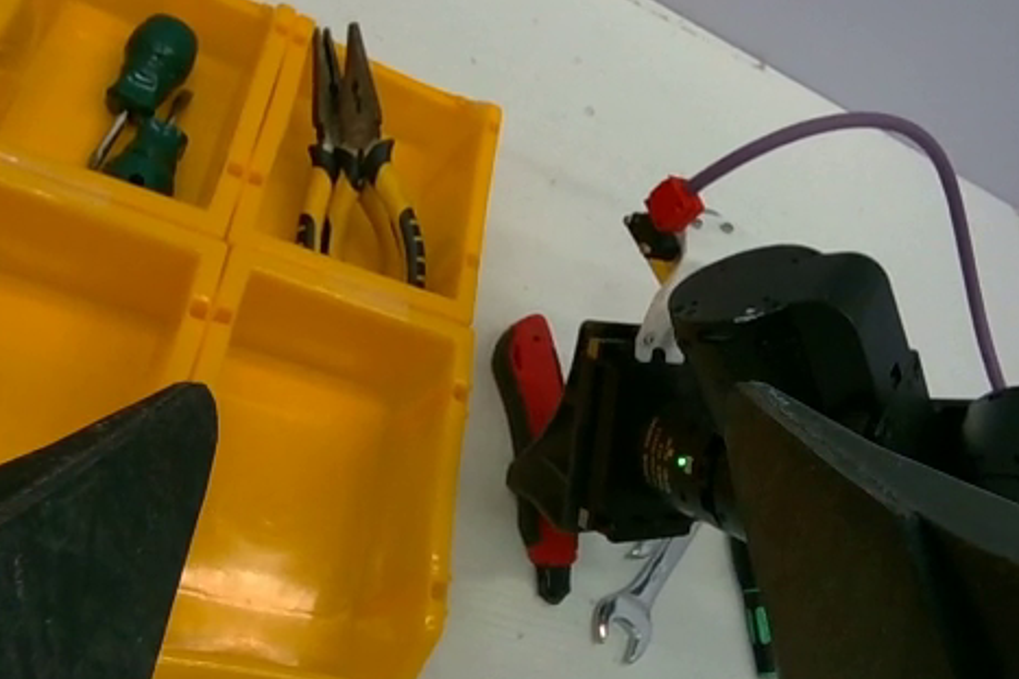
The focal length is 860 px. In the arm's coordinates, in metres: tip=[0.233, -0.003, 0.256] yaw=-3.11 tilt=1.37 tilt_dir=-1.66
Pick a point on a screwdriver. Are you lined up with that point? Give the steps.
Screwdriver: at (162, 46)
Where the gripper would land, going straight down: (166, 588)
Gap right in the picture ≈ -0.049 m
Gap up in the picture ≈ 0.257 m
Picture right, in the arm's axes = (cos(yaw), sin(yaw)) = (cos(-3.11), sin(-3.11)) = (-1.000, -0.032)
Picture up, in the arm's axes = (-sin(yaw), cos(yaw)) = (0.032, -1.000)
Move = gap right × picture right + gap up × picture up = -0.049 × (-1.000, -0.032) + 0.257 × (0.032, -1.000) = (0.057, -0.255) m
Goal = tip + move = (0.233, -0.003) + (0.057, -0.255) = (0.290, -0.258) m
Length of the move = √(0.057² + (-0.255)²) = 0.261 m
Lined up (within 0.02 m)? 0.261 ≥ 0.02, so no
